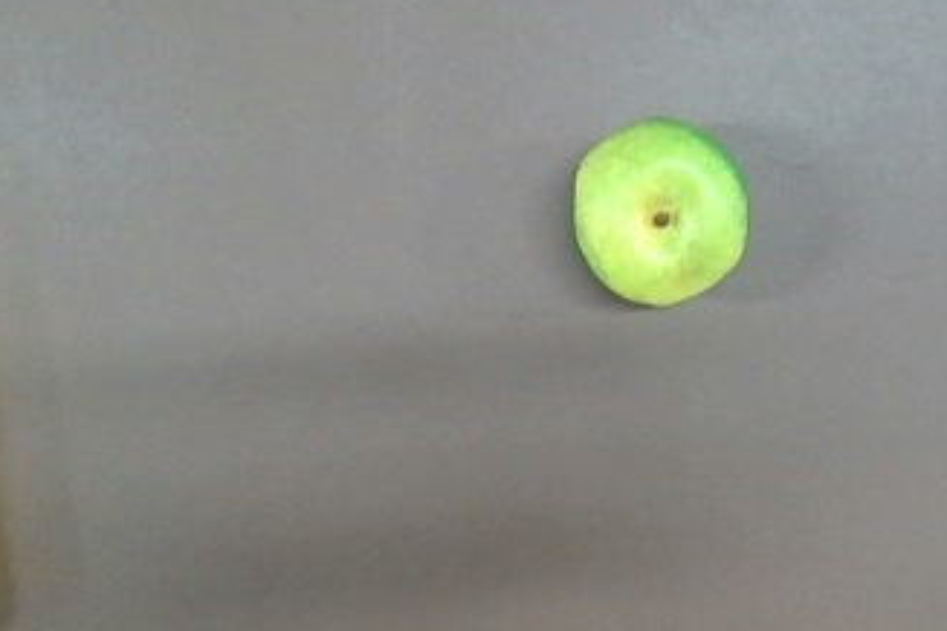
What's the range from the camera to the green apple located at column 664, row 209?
46.3cm.

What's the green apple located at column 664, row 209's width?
7.2cm

